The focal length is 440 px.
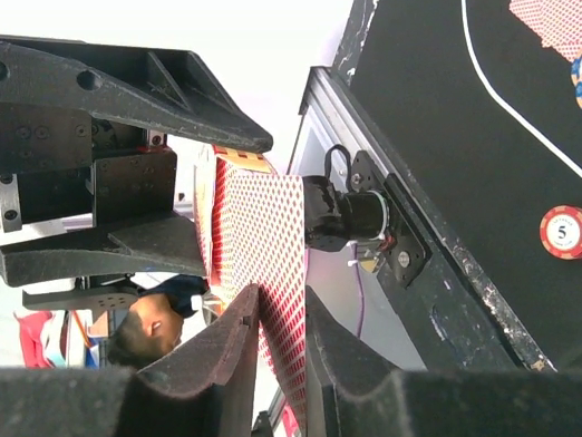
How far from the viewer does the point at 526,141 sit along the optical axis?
0.375 m

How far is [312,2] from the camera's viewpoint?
66.6 centimetres

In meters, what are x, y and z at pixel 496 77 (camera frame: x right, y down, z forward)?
(0.186, -0.127, 0.401)

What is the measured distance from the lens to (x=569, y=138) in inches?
13.35

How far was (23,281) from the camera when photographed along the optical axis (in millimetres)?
214

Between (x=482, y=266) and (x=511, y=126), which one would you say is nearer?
(x=511, y=126)

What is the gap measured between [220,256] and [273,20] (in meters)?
0.572

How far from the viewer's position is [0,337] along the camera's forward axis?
2.590m

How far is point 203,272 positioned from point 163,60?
0.108 meters

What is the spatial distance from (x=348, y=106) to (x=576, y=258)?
408 millimetres

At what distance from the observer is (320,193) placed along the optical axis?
1.681 ft

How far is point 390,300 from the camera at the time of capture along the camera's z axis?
1.909ft

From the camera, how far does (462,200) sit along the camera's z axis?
450 millimetres

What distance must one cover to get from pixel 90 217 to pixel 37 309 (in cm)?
31.5

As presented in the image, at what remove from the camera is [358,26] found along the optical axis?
621 mm

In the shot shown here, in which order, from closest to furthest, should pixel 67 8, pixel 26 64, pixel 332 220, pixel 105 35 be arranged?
pixel 26 64 < pixel 332 220 < pixel 67 8 < pixel 105 35

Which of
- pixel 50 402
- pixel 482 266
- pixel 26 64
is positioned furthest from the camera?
pixel 482 266

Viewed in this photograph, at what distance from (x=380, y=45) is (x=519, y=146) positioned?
0.260 metres

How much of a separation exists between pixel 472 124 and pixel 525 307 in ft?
0.587

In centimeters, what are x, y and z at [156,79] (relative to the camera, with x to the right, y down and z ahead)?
(-6.5, -6.7, 21.3)

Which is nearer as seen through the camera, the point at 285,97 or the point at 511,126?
the point at 511,126

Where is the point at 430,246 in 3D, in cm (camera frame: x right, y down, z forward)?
(16.0, 3.3, 50.3)

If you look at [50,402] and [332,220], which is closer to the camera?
[50,402]
